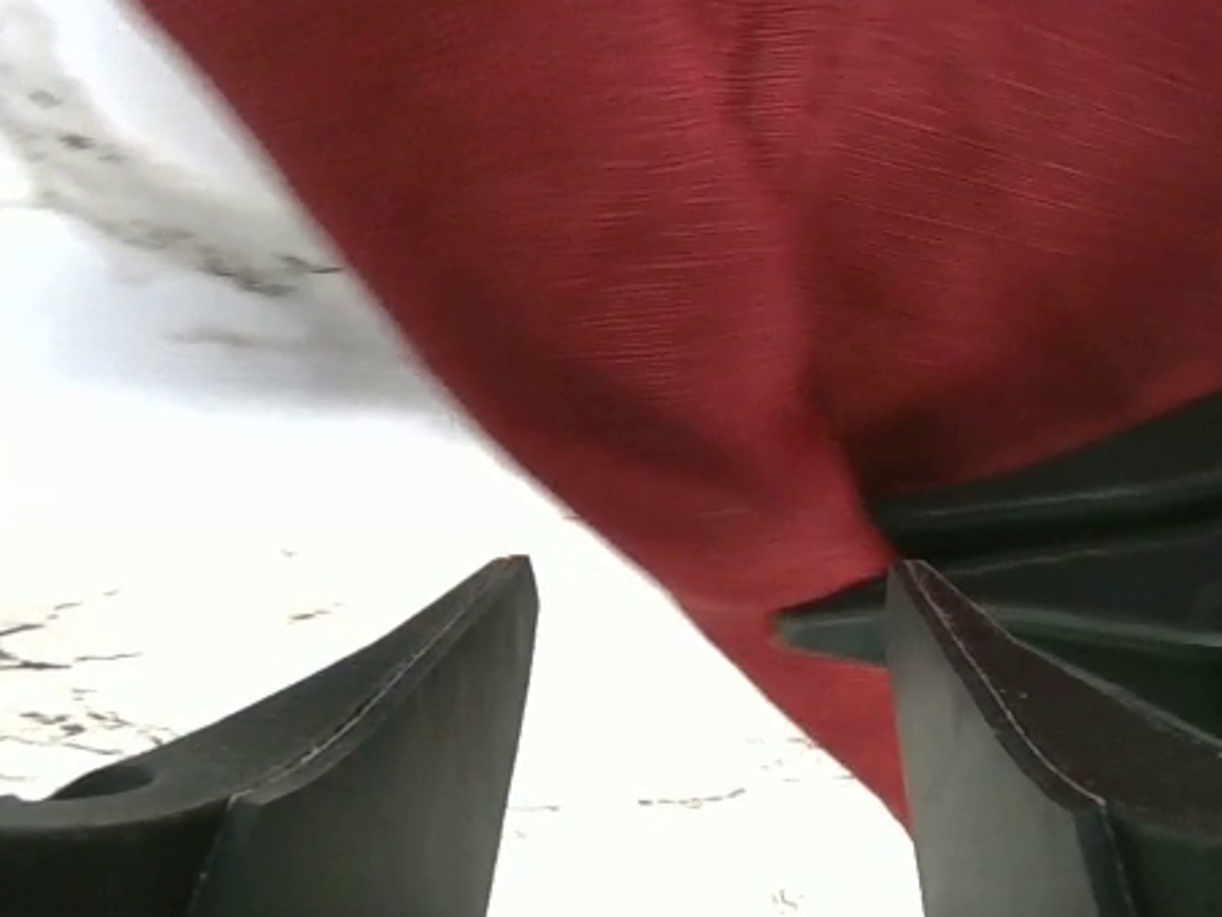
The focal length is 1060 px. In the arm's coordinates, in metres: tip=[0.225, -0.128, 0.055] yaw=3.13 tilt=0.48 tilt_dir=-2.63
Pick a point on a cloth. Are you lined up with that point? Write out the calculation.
Cloth: at (804, 155)
Where the gripper would land: (670, 524)
Offset right in the picture ~ 0.036 m
Offset up in the picture ~ 0.041 m
Picture right, in the arm's axes = (cos(yaw), sin(yaw)) = (cos(3.13), sin(3.13)) = (-1.000, 0.012)
Picture up, in the arm's axes = (-sin(yaw), cos(yaw)) = (-0.012, -1.000)
Move = offset right * picture right + offset up * picture up = 0.036 * (-1.000, 0.012) + 0.041 * (-0.012, -1.000) = (-0.036, -0.041) m
Target = tip + move = (0.225, -0.128) + (-0.036, -0.041) = (0.189, -0.169) m
Length of the move = sqrt((-0.036)**2 + (-0.041)**2) = 0.055 m
Lined up (within 0.02 m)? 0.055 >= 0.02, so no
